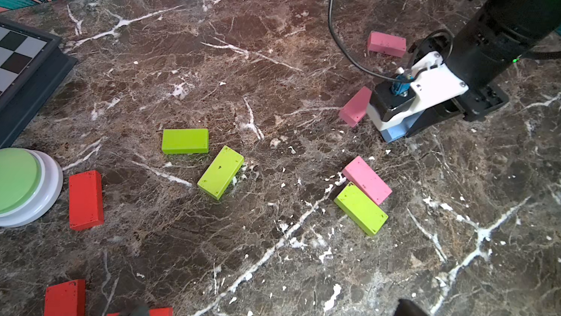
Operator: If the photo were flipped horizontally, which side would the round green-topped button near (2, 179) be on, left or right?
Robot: right
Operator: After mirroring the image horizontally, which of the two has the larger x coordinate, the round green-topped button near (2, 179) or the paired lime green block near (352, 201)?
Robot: the round green-topped button
